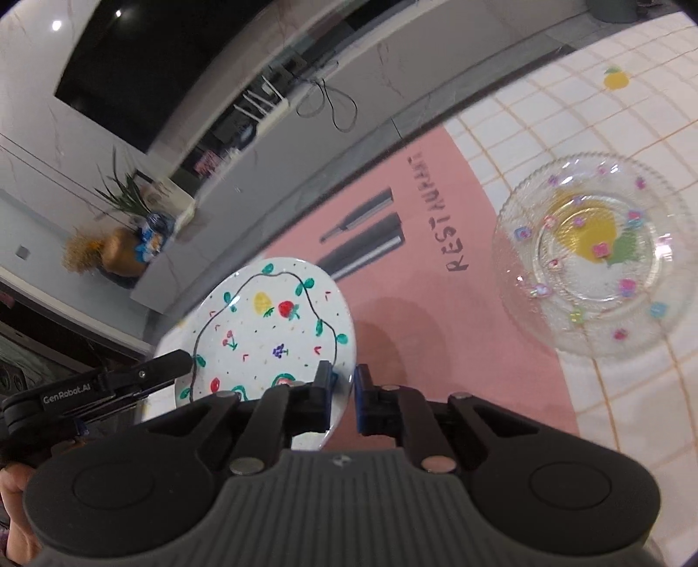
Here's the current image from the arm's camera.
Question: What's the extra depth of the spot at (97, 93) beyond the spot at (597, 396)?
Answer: 0.827 meters.

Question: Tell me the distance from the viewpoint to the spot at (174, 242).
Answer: 1.592 meters.

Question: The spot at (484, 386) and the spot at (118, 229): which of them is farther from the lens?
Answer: The spot at (118, 229).

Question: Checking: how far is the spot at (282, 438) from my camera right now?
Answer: 0.069 meters.

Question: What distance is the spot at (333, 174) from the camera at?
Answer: 1.250 meters.

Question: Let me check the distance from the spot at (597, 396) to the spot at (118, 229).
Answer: 2.259 meters.

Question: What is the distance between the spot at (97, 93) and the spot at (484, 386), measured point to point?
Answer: 1.738 meters.

